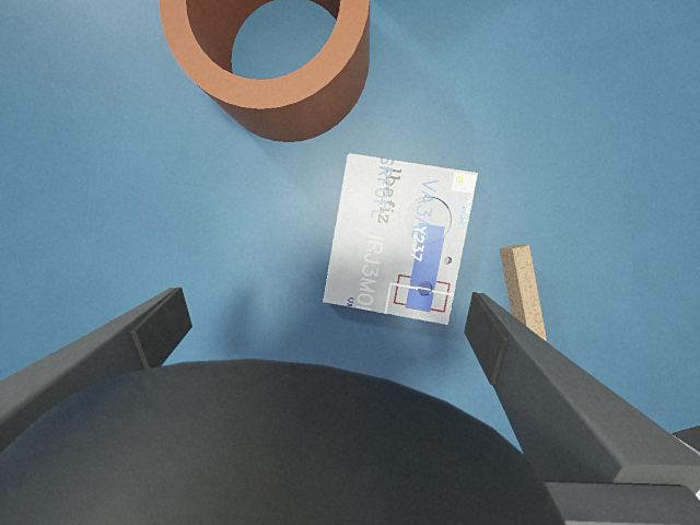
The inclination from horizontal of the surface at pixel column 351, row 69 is 90 deg.
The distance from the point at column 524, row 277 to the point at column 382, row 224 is 9 cm.
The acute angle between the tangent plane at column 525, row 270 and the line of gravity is 90 deg.
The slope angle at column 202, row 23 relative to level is 90 deg.
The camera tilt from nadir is 5 deg.
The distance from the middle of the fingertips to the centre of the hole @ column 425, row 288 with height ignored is 5 cm.
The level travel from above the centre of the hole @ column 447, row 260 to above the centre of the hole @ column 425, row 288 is 2 cm.
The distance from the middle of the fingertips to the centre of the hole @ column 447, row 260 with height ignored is 6 cm.
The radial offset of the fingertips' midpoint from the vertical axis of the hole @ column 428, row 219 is 6 cm.
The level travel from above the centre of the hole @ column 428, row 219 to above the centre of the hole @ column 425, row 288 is 4 cm.
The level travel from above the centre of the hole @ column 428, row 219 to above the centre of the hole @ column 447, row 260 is 3 cm.
